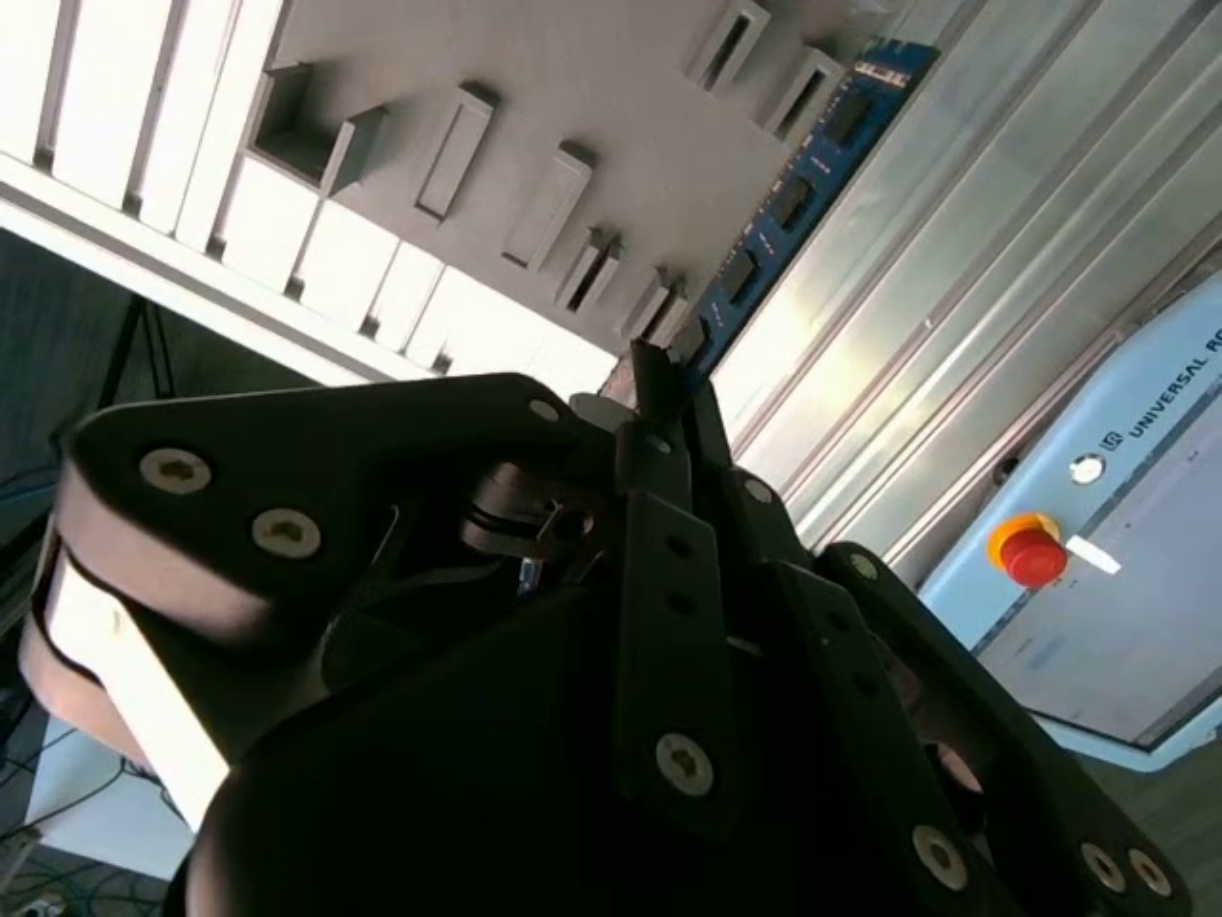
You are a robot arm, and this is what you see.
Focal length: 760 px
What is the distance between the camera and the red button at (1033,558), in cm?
around 37.2 cm
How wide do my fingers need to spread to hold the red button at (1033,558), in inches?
around 1.2 in
